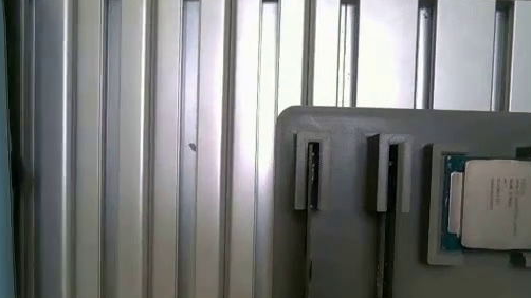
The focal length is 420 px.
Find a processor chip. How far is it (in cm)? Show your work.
Pixel: (502, 188)
Opposite edges: (500, 250), (504, 160)
Apparent span = √((504 − 500)² + (250 − 160)²) = 90 px
Actual span ≈ 4.2 cm
Distance = focal length × actual span ÷ apparent span = 420 × 4.2 ÷ 90 = 19.6 cm
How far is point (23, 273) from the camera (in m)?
0.22
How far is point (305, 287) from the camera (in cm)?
20.5
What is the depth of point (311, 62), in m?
0.21
